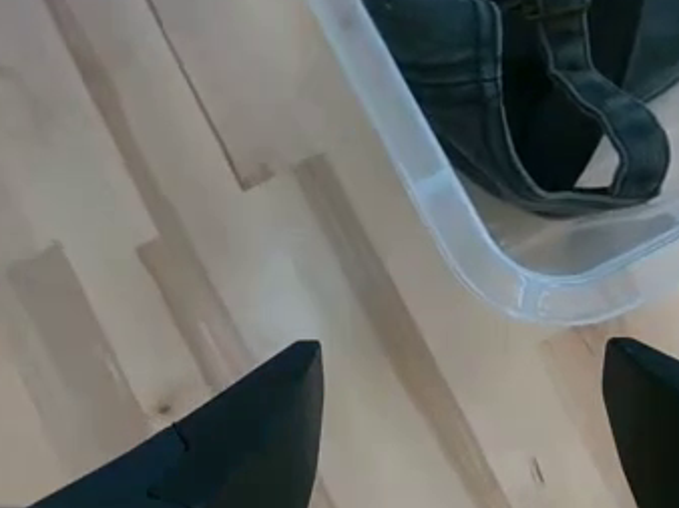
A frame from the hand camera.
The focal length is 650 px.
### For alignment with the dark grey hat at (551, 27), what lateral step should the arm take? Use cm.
right: 3 cm

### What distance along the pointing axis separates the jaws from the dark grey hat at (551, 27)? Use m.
0.13 m

